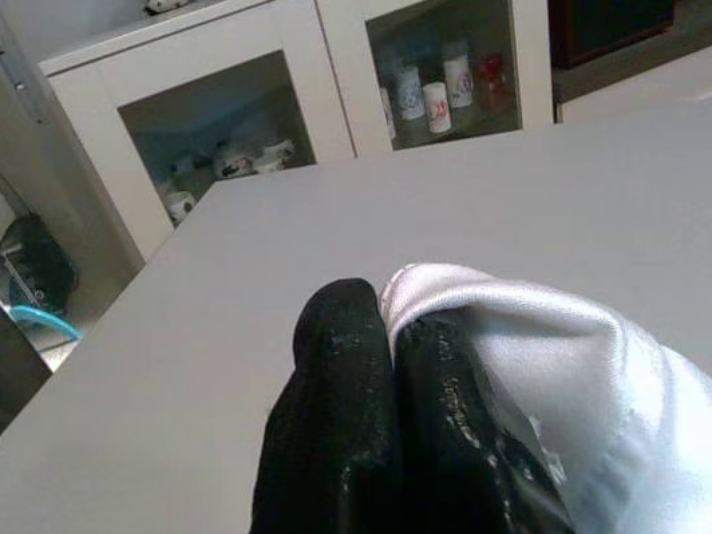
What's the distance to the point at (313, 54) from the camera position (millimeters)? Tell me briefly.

In camera coordinates, the point at (313, 54) has a depth of 793 millimeters.

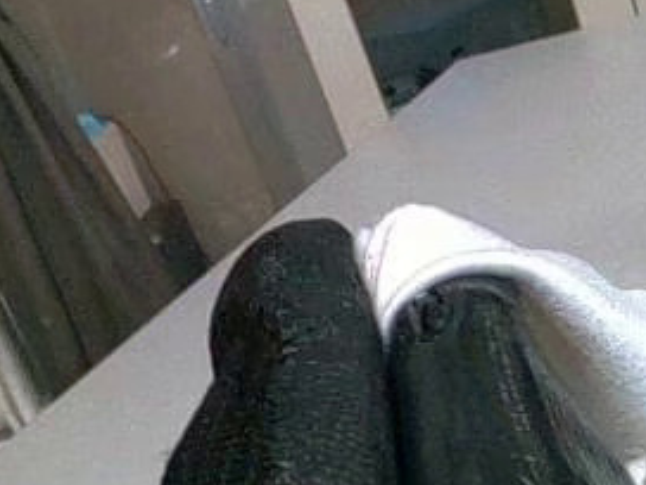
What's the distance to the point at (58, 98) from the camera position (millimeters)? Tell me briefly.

In camera coordinates, the point at (58, 98) has a depth of 1373 millimeters.

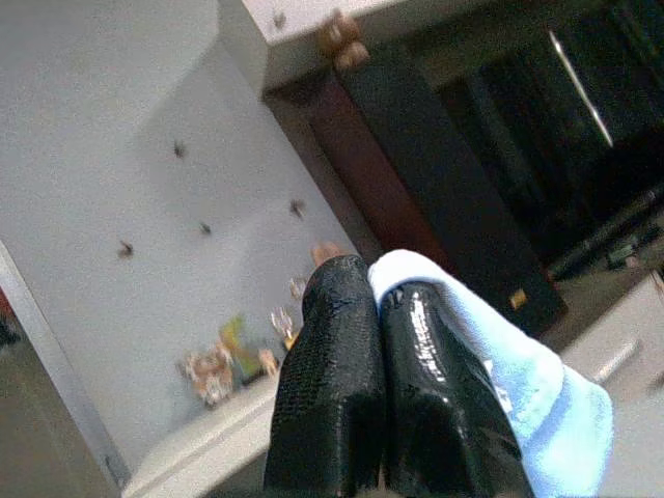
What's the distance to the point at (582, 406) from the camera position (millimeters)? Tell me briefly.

In camera coordinates, the point at (582, 406) has a depth of 105 millimeters.

